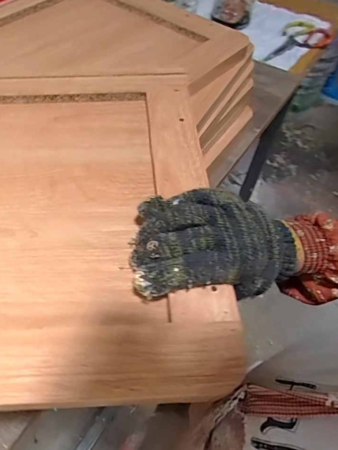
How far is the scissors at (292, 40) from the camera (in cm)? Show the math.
Edges: (266, 56), (331, 41)
Physical span across the view ≈ 16.4 cm
Span in the image = √((331 − 266)² + (56 − 41)²) = 67 px
Focal length ≈ 360 px
Depth = focal length × physical span / span in the image = 360 × 16.4 / 67 = 88.1 cm
